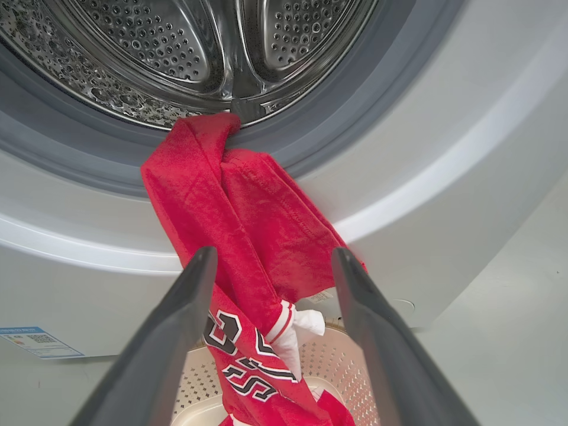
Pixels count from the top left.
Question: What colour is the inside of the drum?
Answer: The inside of the drum is a shiny metallic silver.

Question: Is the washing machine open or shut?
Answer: It's open.

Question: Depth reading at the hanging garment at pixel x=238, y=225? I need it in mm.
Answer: 207 millimeters

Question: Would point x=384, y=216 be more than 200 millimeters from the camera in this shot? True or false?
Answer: true

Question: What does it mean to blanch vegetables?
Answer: Boil them briefly, then chill them in ice water.

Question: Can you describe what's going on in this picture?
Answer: A red garment with black and white lettering is draped over the rim of a front-loading washing machine, with its lower end in a pale basket full of small holes. Two blurry dark gripper fingers reach in from the bottom of the view, on either side of the fabric.

